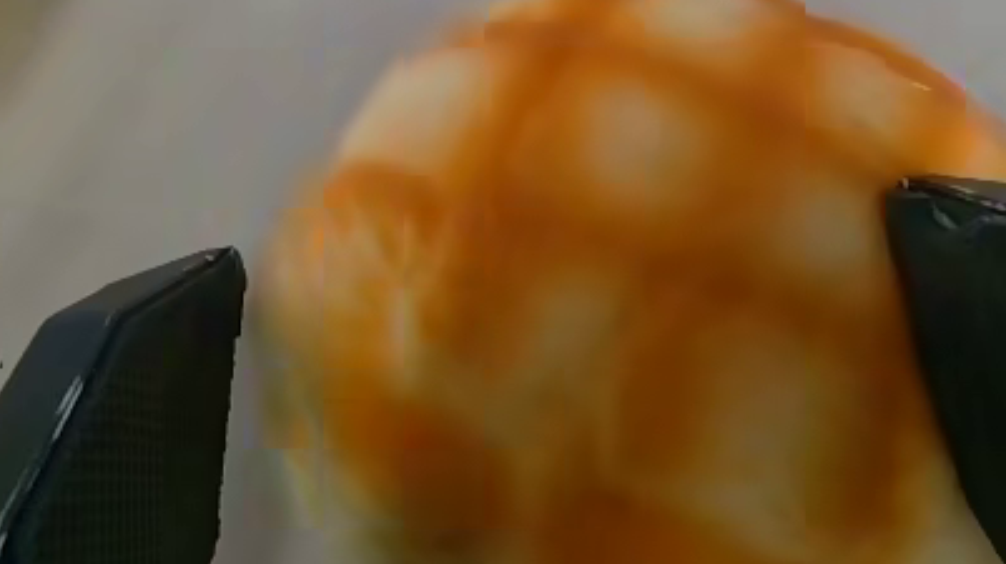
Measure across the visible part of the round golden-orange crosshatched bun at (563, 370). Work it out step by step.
Physical span ≈ 5.8 cm
Edge pixels: (272, 370), (916, 370)
Apparent span = 916 - 272 = 644 px
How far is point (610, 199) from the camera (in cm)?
8.6
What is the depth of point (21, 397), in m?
0.070
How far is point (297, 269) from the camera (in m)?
0.094
